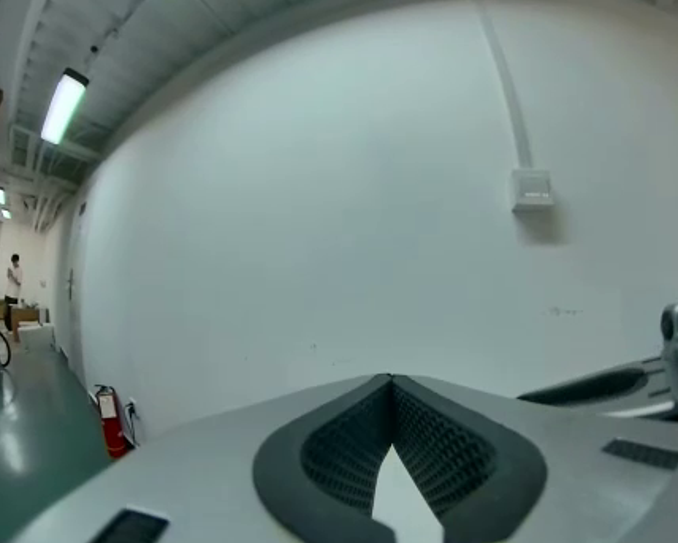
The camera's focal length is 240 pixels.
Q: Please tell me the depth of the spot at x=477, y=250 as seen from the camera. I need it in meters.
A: Around 0.454 m
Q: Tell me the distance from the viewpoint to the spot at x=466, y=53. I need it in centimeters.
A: Around 48.0 cm
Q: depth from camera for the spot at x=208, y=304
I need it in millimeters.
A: Around 807 mm
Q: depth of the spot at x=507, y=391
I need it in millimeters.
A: Around 402 mm
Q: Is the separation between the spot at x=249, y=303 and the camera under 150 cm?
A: Yes
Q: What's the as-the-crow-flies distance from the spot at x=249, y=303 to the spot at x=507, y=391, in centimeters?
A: Around 71.5 cm
